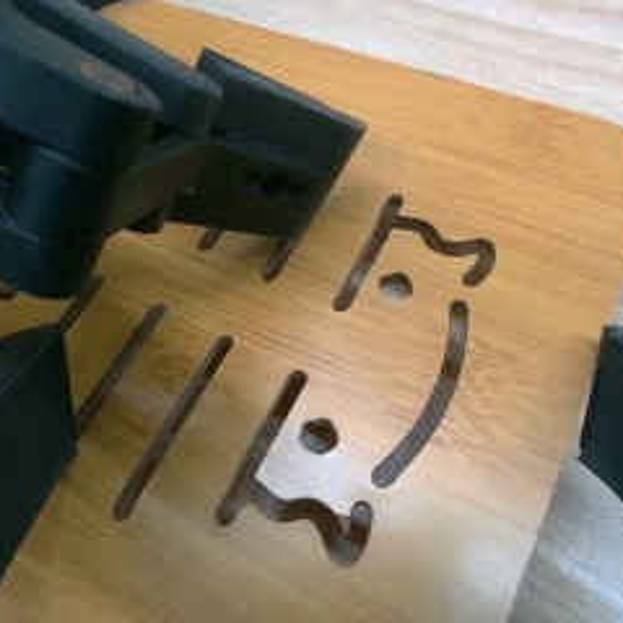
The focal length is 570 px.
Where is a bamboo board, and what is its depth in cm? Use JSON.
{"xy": [512, 172], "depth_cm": 10.1}
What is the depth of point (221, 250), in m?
0.104
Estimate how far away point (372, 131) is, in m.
0.110
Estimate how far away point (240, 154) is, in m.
0.077
